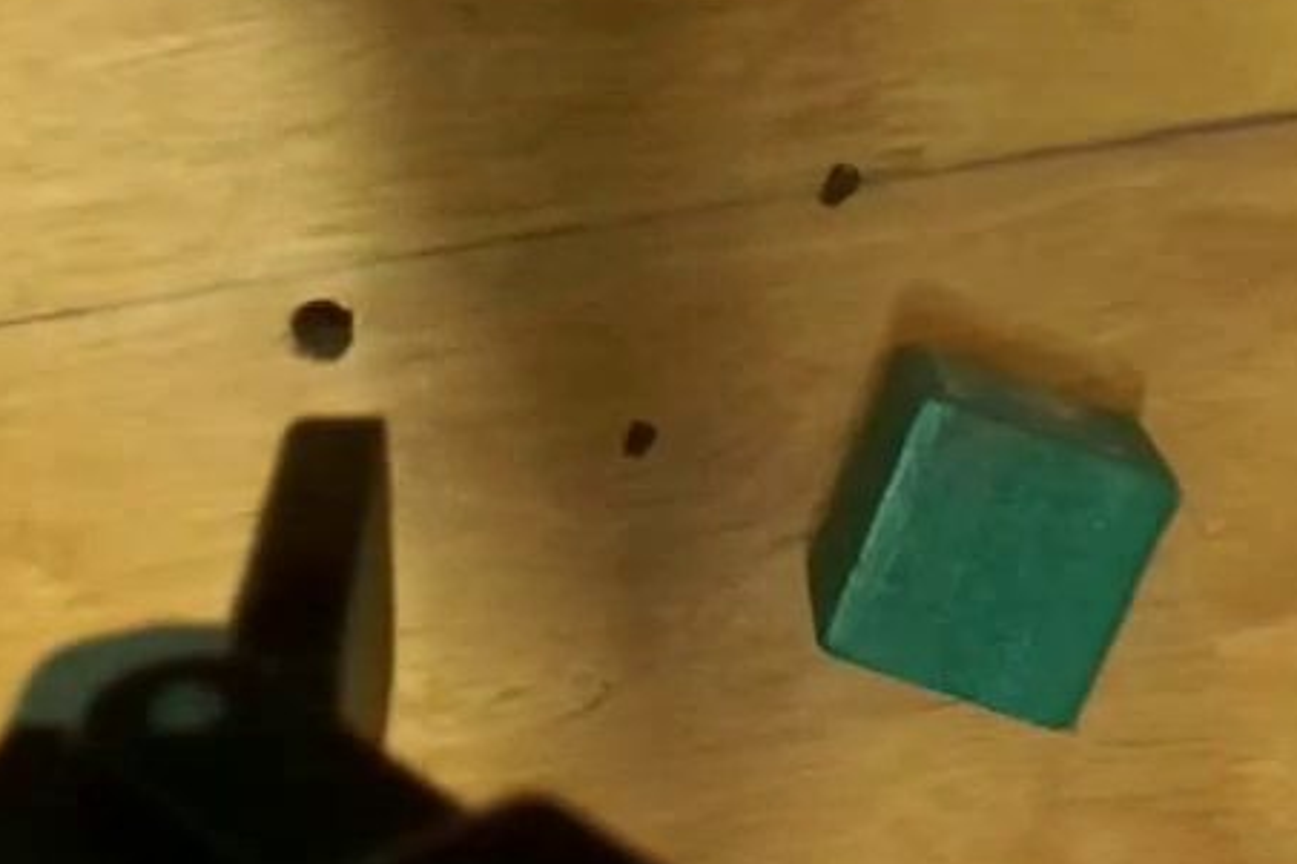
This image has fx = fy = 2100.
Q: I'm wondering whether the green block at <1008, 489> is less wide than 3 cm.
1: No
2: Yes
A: 1
